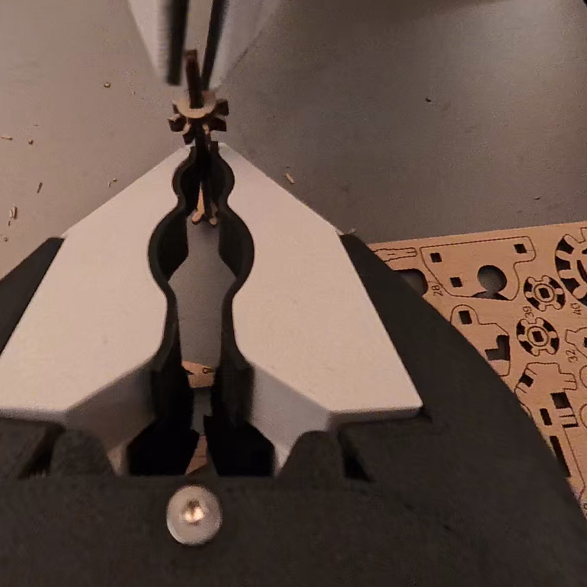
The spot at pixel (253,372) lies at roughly 0.074m from the camera.
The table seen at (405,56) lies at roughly 0.195m from the camera.
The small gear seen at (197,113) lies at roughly 0.110m from the camera.
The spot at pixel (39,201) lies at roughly 0.157m from the camera.
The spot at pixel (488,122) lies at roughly 0.193m from the camera.
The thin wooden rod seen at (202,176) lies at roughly 0.126m from the camera.
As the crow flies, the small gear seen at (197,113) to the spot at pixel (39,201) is 0.086m.
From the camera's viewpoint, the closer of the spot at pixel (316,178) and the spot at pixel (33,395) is the spot at pixel (33,395).
